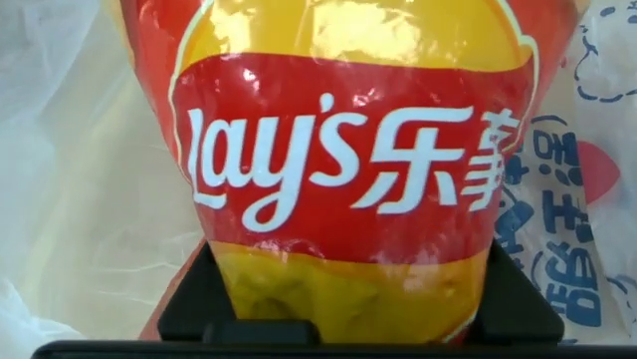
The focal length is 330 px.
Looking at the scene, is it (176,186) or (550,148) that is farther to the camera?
(176,186)

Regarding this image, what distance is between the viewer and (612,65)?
0.115 meters

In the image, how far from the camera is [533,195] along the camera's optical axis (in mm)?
145

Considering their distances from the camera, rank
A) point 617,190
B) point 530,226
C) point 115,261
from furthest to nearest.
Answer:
point 115,261
point 530,226
point 617,190

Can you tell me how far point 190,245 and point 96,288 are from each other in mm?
60

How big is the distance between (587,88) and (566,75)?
0.033 feet

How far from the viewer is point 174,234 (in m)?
0.175

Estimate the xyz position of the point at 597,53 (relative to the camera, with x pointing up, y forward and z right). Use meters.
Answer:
(0.047, 0.120, 0.103)

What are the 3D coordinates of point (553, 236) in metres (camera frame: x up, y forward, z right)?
(-0.024, 0.136, 0.099)

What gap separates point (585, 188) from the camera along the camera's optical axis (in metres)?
0.126

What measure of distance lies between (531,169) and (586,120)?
0.099ft

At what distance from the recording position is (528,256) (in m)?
0.139

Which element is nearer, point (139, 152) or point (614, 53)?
point (614, 53)

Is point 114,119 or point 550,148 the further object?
point 114,119

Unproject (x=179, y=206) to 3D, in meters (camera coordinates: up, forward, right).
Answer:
(-0.015, 0.180, -0.078)

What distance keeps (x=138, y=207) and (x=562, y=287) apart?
8.17 inches

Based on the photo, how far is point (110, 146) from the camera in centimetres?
18.9

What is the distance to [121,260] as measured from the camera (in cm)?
17.7

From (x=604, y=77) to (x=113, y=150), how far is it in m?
0.236

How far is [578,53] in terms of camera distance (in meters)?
0.125

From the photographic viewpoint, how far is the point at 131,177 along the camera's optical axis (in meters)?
0.186

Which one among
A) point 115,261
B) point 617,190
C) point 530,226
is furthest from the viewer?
point 115,261

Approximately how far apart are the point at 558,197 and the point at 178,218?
0.184 meters
